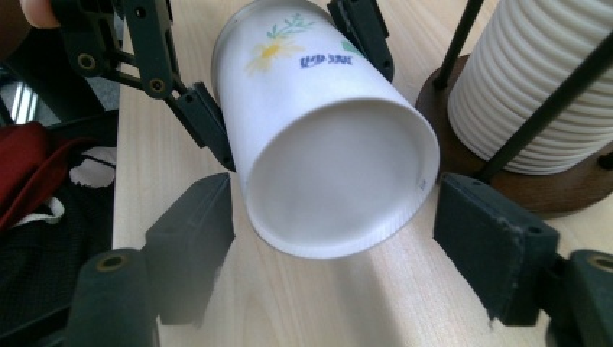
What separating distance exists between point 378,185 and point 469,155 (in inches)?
3.79

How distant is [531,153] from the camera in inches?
5.56

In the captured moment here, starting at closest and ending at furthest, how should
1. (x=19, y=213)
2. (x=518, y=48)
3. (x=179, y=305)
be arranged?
(x=179, y=305), (x=518, y=48), (x=19, y=213)

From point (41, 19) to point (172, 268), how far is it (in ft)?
0.290

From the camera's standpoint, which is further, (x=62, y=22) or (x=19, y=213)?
(x=19, y=213)

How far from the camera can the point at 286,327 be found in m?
0.144

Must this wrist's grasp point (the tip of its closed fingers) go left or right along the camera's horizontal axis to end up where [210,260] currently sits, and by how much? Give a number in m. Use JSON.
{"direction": "left", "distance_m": 0.032}

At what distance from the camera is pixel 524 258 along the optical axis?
0.213ft

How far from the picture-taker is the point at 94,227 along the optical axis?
0.239 m

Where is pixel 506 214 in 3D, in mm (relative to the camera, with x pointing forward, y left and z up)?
(71, -46, -10)

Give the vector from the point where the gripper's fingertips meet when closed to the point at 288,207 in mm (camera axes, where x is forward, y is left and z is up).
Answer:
(-25, 14, -3)

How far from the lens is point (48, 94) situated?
1.249ft

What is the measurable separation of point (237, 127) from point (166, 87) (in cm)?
4.0

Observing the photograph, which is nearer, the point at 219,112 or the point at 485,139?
the point at 219,112

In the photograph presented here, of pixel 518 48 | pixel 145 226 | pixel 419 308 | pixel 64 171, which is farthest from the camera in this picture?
pixel 64 171

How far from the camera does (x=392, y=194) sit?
94 millimetres

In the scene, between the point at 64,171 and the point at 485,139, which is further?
the point at 64,171

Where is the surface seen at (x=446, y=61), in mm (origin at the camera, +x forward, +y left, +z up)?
(172, -77, 61)

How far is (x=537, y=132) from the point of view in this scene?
113 millimetres

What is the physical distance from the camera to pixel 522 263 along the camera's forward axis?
6.5 cm

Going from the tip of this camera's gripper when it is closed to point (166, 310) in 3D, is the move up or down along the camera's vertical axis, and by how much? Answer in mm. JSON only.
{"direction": "down", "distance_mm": 22}

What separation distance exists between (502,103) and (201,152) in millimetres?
157

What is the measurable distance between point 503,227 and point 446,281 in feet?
0.300

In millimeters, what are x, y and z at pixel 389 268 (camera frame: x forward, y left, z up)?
(153, -41, -46)

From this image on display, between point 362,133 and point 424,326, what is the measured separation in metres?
0.107

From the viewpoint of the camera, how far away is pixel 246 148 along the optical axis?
80 millimetres

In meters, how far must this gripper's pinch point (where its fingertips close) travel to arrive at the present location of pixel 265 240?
0.034
